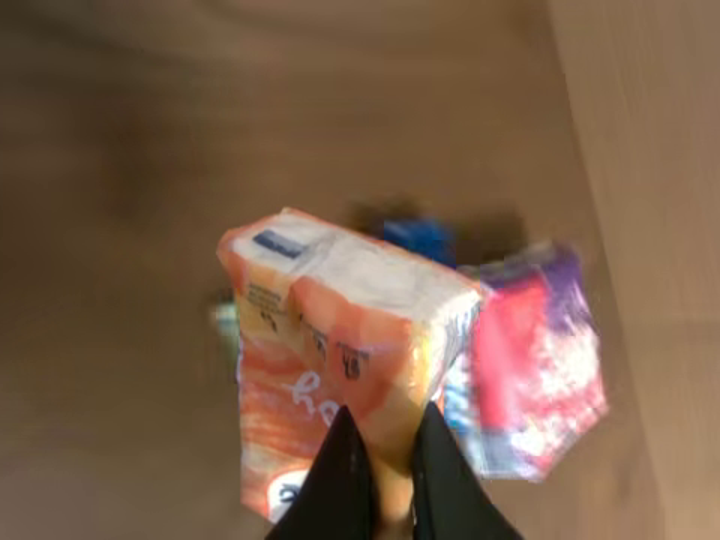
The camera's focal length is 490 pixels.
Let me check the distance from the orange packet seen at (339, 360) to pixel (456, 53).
13.9 inches

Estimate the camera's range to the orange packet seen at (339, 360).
3.3 inches

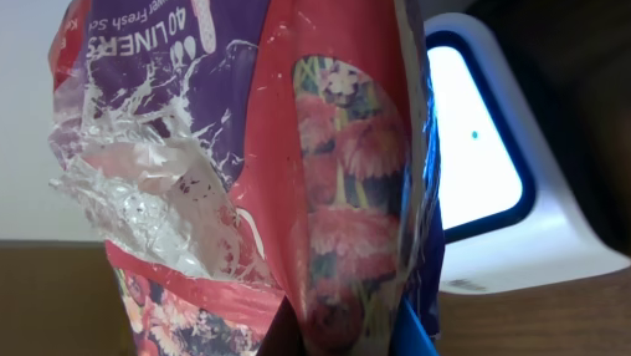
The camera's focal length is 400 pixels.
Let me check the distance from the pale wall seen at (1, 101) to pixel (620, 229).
15.6 inches

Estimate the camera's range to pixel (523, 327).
7.9 inches

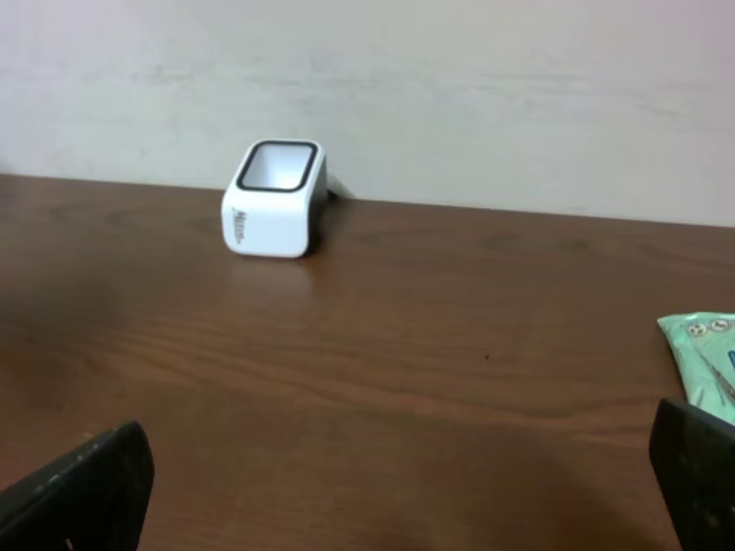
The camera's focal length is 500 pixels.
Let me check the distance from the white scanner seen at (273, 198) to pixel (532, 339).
10.5 inches

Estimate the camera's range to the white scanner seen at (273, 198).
18.8 inches

